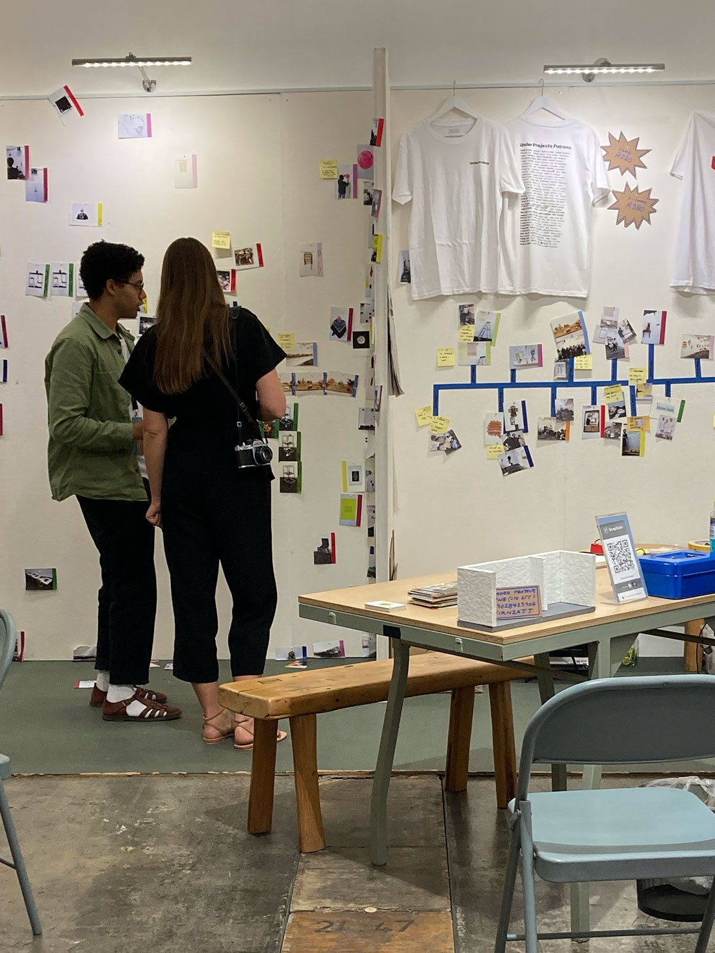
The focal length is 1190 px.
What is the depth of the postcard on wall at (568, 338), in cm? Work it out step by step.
Edge pixels: (566, 315), (574, 357)
True size ~ 18.6 cm
Size in the image = sqrt((574 - 566)**2 + (357 - 315)**2) = 43 px
Depth = focal length * true size / size in the image = 1190 * 18.6 / 43 = 514.7 cm
